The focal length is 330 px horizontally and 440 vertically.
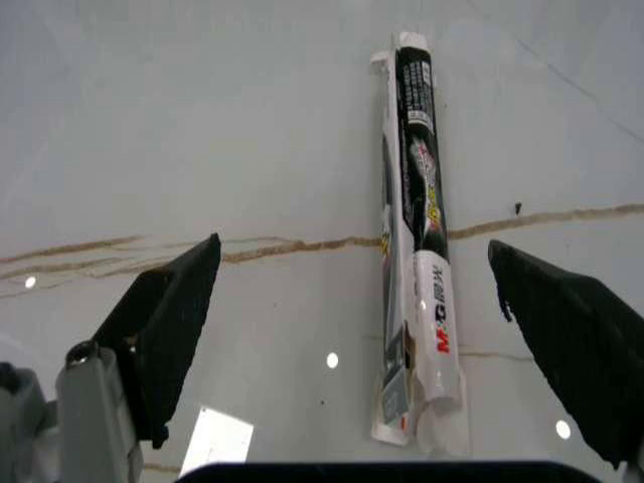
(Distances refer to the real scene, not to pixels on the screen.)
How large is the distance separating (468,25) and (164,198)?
265 millimetres

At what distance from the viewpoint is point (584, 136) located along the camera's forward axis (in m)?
0.208

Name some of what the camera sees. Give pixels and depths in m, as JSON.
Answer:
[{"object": "stick wrapper", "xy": [419, 242], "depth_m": 0.164}]

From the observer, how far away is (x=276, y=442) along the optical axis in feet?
0.492

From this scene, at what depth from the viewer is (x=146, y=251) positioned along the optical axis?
0.678ft

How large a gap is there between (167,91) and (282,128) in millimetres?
115

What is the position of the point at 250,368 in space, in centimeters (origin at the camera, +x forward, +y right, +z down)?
(16.7, -3.6, 4.9)

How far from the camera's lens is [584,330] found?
7.9cm

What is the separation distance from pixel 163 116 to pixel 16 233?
119 mm

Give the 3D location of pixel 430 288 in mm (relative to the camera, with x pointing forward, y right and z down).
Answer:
(154, 52, 16)

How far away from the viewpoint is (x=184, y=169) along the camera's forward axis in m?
0.235

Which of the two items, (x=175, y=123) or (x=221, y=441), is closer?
(x=221, y=441)

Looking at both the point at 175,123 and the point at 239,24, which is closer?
the point at 175,123

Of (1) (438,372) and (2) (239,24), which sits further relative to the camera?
(2) (239,24)

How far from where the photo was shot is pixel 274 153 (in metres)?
0.232

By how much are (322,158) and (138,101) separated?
0.174 metres

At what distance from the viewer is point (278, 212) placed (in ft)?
0.683

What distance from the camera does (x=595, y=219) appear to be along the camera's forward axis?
0.597 ft
